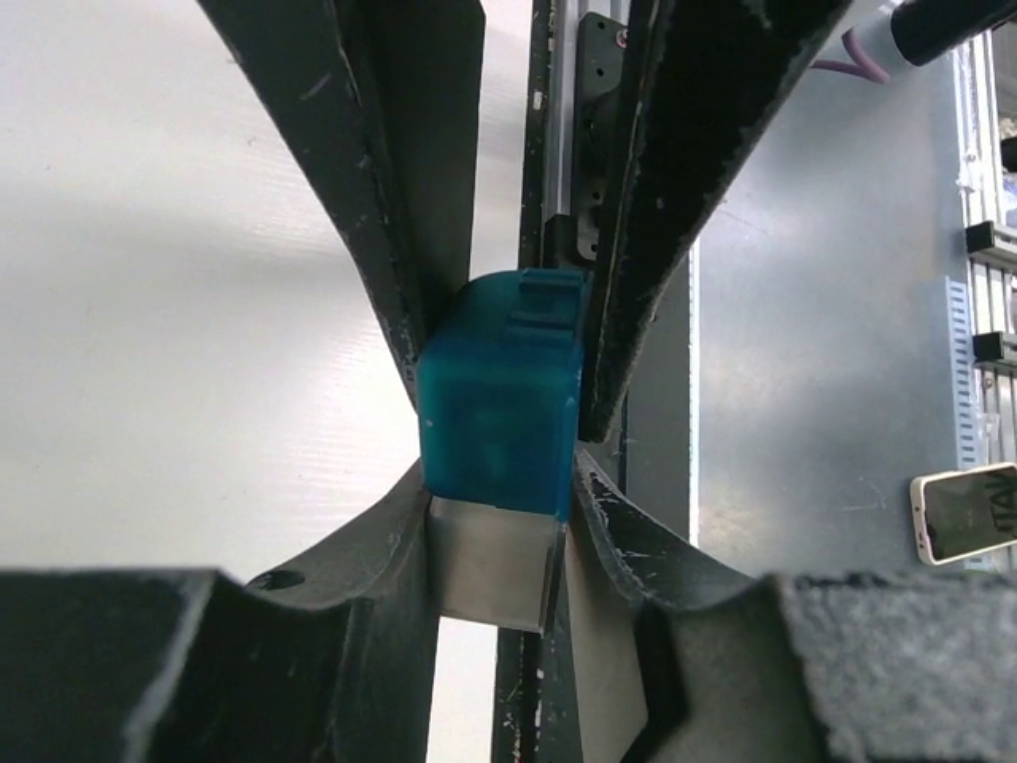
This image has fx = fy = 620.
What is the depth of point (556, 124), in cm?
45.7
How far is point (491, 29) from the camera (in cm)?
44.3
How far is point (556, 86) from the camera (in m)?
0.46
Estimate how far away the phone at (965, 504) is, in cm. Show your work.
Real size ≈ 8.2 cm
Edge pixels: (960, 470), (974, 557)
Size in pixels = √((974 - 960)² + (557 - 470)²) = 88 px
Distance = focal length × real size / size in pixels = 620 × 8.2 / 88 = 57.8 cm
